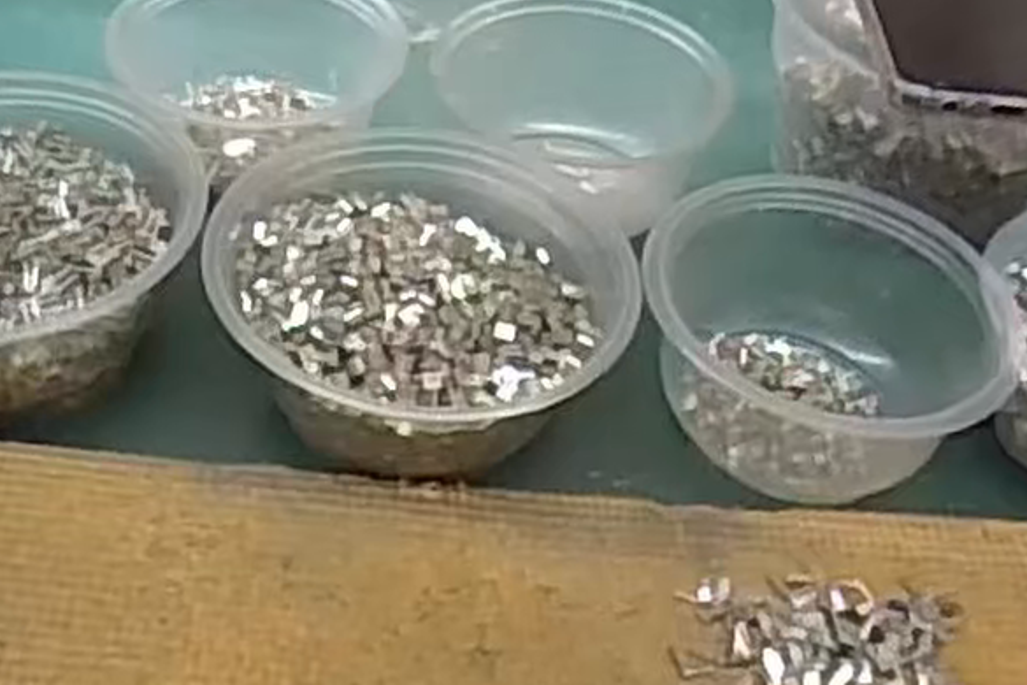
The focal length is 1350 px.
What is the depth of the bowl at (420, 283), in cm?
45.5
